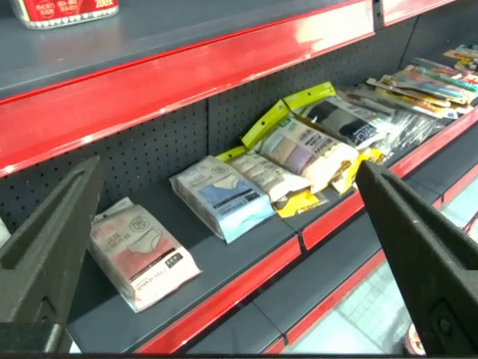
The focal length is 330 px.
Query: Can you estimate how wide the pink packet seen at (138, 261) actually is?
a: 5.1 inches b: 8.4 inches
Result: a
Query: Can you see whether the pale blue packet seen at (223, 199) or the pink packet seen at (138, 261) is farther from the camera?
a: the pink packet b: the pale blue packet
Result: b
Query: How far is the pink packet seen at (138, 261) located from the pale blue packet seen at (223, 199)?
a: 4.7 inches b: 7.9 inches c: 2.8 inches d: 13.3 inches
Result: b
